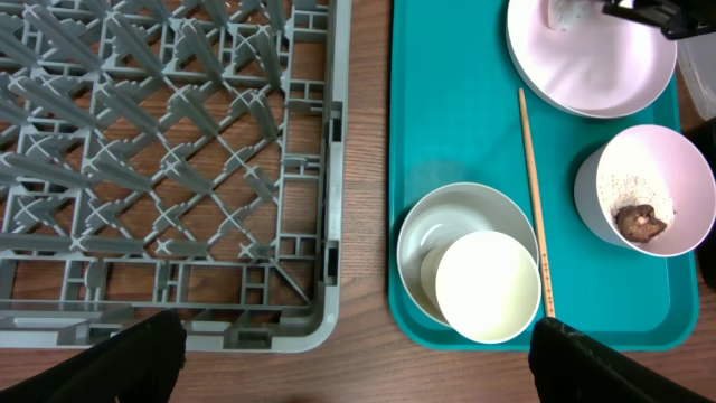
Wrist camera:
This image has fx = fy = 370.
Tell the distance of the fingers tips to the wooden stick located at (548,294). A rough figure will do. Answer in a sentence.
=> The Euclidean distance from the gripper fingertips to the wooden stick located at (548,294) is 31 cm.
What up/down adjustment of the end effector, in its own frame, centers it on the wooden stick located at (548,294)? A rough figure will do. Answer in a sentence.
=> The up/down move of the end effector in its own frame that lines it up with the wooden stick located at (548,294) is 16 cm down.
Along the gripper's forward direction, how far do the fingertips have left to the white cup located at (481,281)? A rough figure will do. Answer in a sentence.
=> Along where the gripper points, the separation between its tips and the white cup located at (481,281) is 13 cm.
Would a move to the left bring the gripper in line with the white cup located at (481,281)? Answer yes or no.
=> no
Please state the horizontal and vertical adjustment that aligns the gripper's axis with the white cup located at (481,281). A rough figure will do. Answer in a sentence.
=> The in-plane displacement from the gripper axis to the white cup located at (481,281) amounts to 9 cm right and 9 cm down.
